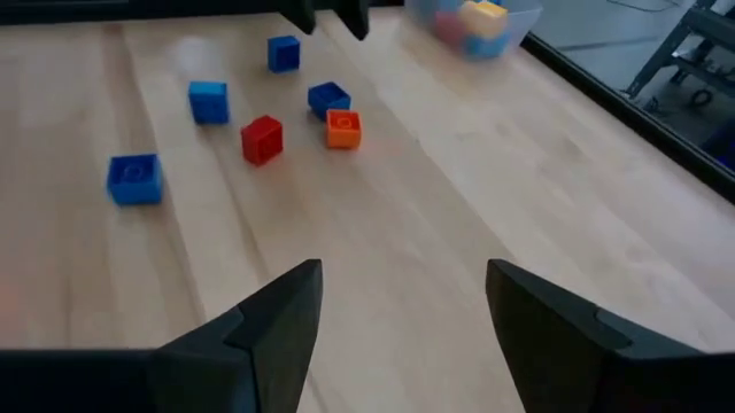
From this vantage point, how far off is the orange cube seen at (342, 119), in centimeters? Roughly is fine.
About 35 cm from the camera.
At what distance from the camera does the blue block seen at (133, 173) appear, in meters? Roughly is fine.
I'd say 0.28 m.
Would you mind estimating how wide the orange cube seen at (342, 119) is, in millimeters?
About 32 mm across.
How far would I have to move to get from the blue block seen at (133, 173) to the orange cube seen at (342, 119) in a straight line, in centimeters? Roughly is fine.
Close to 18 cm.
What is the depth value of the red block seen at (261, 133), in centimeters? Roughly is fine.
It's 31 cm away.
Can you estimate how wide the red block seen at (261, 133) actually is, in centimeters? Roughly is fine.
The red block seen at (261, 133): about 3 cm.
